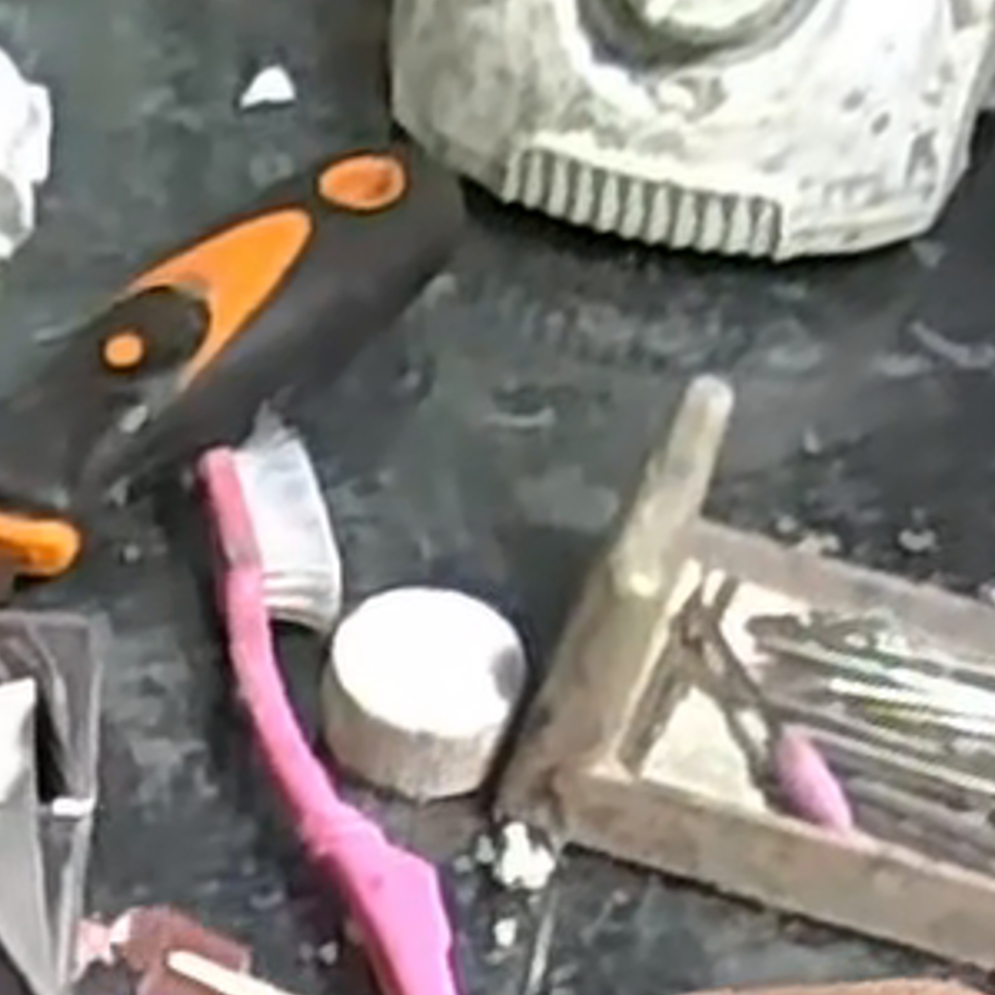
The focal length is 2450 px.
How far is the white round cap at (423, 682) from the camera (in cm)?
35.7
